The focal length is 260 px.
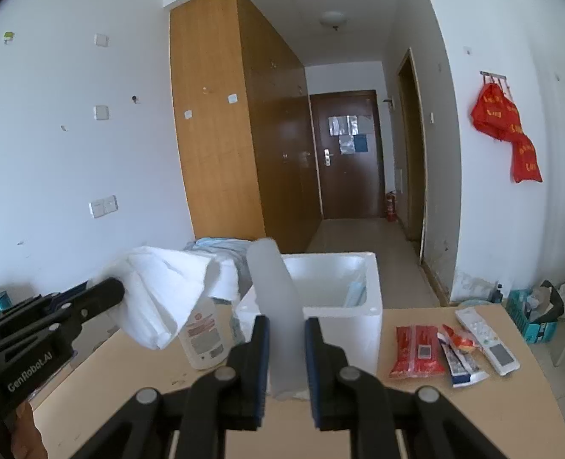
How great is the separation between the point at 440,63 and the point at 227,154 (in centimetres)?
153.6

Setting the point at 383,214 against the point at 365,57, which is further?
the point at 383,214

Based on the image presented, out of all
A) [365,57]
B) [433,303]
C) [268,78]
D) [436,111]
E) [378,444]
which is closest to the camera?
[378,444]

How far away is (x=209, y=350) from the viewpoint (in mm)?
400

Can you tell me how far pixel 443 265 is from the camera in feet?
5.265

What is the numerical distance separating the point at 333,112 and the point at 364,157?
844 mm

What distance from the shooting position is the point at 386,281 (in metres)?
2.053

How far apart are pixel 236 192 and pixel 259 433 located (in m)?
1.591

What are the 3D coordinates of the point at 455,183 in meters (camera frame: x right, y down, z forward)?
(1.052, -0.310, 1.330)

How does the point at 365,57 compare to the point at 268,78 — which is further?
the point at 365,57

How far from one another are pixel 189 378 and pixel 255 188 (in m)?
1.420

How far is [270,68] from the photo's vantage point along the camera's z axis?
1.970 m

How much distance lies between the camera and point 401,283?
6.506 feet

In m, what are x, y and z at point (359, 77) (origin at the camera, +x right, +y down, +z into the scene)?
(1.149, -2.373, 3.387)

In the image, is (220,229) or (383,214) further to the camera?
(383,214)

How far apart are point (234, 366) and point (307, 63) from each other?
4.234 m

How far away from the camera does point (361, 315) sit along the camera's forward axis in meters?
0.256

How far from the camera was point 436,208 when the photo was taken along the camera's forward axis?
1.750 meters

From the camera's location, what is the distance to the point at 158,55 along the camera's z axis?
1.431m

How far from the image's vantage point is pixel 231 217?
5.943 feet

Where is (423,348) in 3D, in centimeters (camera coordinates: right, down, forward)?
(21.7, 17.8, 32.7)

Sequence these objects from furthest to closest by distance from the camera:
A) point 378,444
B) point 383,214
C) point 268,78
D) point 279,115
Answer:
point 383,214 → point 279,115 → point 268,78 → point 378,444

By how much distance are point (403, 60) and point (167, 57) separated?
2.099m
